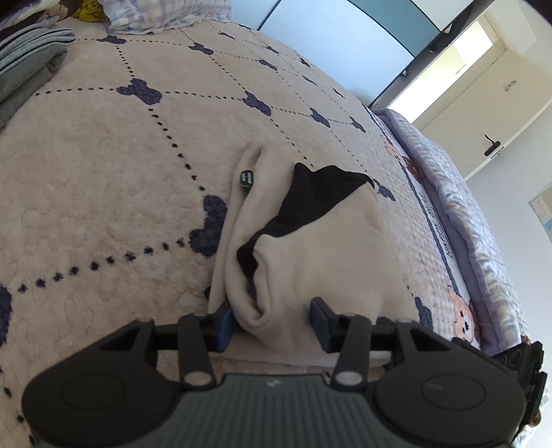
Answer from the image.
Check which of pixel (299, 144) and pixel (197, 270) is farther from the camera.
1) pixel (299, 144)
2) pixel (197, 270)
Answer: 1)
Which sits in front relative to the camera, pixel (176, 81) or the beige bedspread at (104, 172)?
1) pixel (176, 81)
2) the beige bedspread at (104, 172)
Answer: 2)
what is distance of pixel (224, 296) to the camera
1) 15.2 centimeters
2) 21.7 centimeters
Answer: 1)
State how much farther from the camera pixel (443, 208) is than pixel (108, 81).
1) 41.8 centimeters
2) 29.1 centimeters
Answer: 1)
